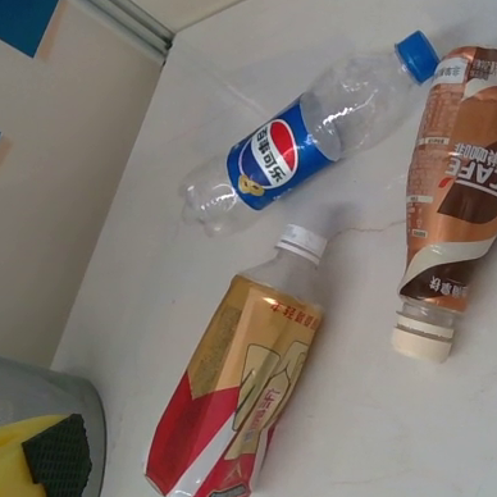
[INFO] closest to fingertips between the blue label and the white cap @ (302, 242): the white cap
